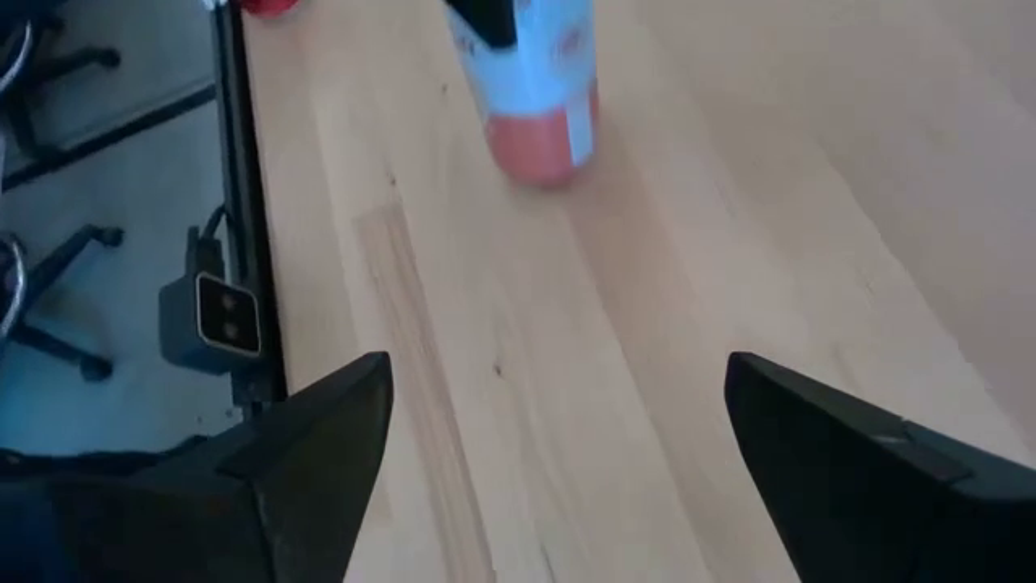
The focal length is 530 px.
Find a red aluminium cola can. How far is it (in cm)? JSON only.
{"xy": [523, 39], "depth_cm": 22.8}
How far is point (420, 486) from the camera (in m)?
0.27
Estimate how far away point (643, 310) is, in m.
0.28
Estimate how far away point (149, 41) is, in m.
1.81
